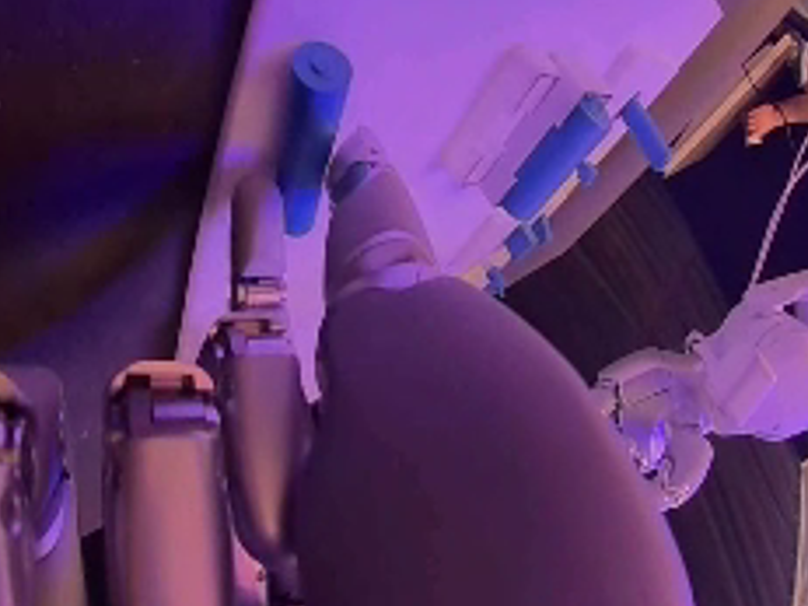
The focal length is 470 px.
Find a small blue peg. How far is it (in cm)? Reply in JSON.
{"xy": [313, 127], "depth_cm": 10.8}
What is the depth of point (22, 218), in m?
0.09
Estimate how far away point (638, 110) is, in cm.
25.7
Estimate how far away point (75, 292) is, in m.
0.12
